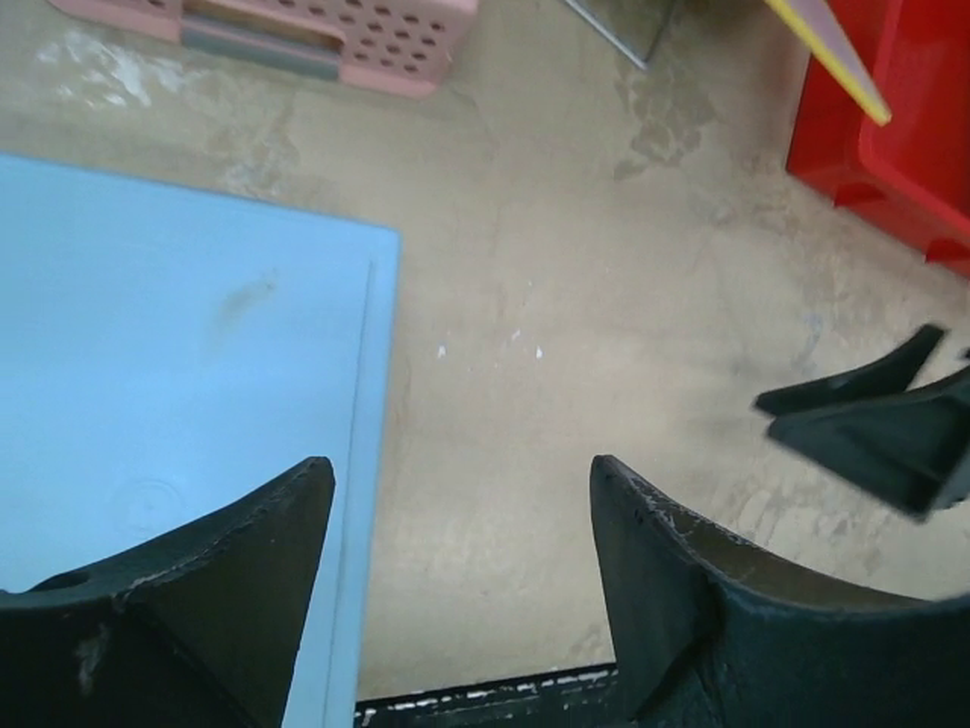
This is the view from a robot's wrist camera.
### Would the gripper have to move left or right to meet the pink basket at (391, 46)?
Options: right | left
left

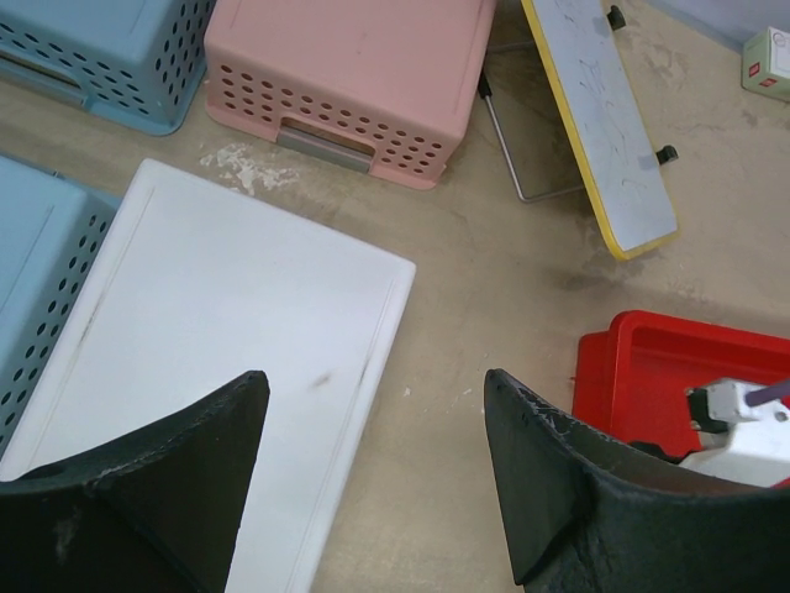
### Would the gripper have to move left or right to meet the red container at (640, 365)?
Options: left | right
right

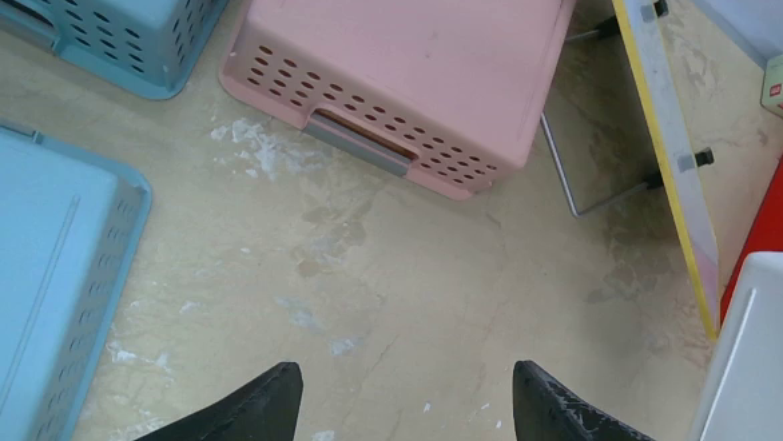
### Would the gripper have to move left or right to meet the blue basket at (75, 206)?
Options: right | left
left

